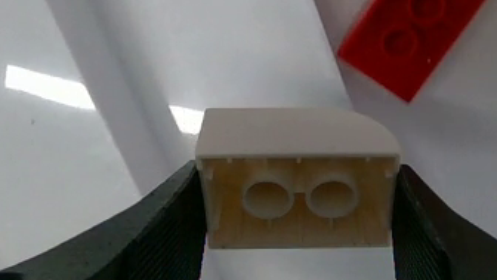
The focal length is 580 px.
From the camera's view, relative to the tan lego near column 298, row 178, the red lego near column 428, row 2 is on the right.
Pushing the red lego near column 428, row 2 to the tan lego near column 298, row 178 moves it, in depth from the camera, closer
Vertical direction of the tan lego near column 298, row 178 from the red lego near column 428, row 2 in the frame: down
